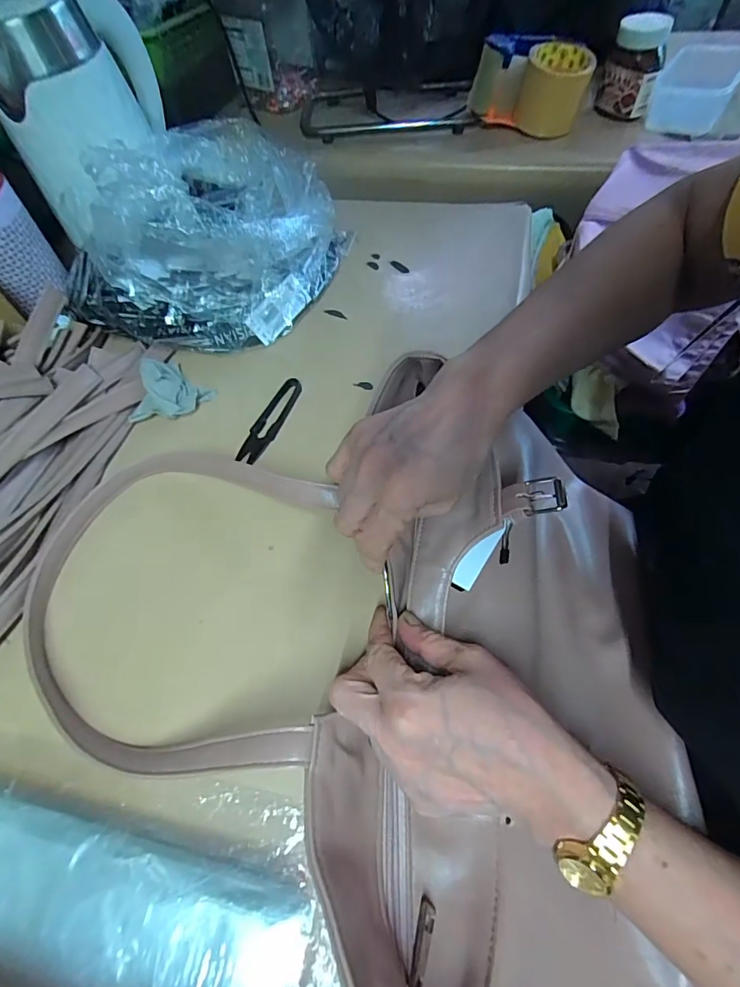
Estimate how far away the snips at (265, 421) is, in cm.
39.9
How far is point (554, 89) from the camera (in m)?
0.61
